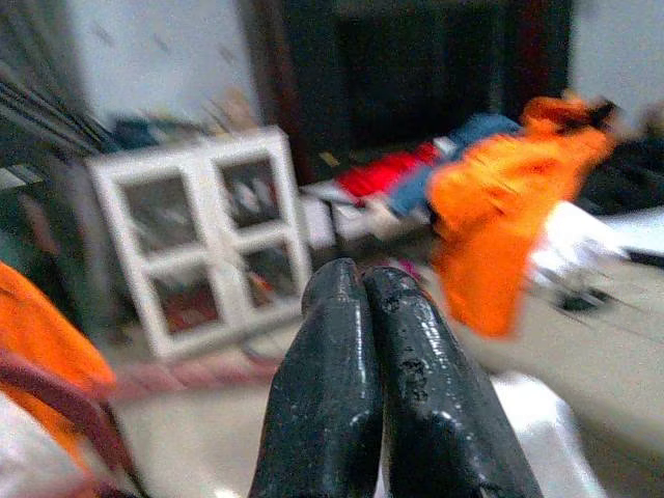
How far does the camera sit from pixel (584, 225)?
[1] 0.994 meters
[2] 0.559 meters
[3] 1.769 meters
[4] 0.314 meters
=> [2] 0.559 meters
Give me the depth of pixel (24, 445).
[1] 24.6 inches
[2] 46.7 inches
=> [1] 24.6 inches
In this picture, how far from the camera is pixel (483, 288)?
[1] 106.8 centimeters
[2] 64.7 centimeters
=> [2] 64.7 centimeters
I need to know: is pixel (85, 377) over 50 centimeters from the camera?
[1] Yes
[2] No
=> [1] Yes
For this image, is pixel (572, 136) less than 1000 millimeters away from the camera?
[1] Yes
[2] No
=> [1] Yes
